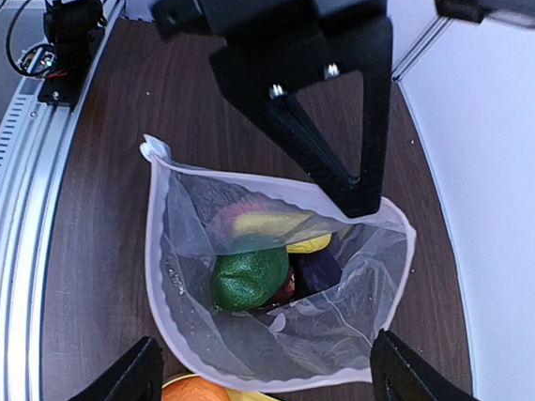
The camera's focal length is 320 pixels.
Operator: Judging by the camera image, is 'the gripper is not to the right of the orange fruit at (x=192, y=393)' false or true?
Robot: False
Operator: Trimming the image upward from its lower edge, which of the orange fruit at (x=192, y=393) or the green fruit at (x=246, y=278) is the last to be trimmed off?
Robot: The green fruit
